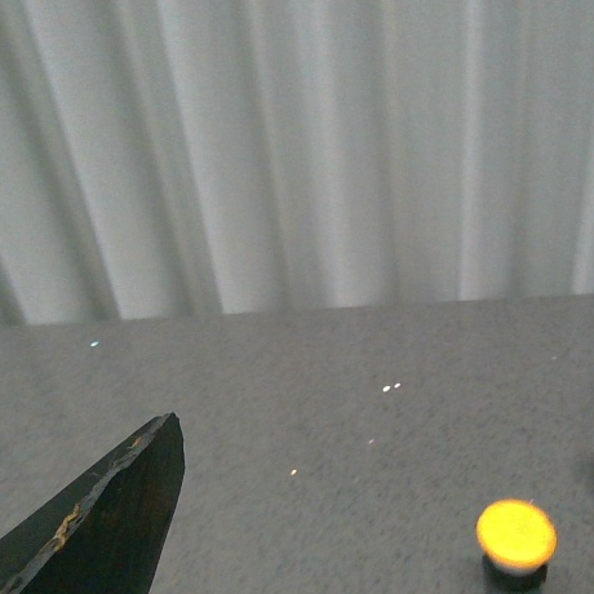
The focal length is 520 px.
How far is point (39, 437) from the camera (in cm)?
49.3
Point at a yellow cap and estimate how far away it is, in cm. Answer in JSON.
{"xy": [514, 530], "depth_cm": 26.1}
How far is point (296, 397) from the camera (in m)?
0.503
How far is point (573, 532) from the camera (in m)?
0.336
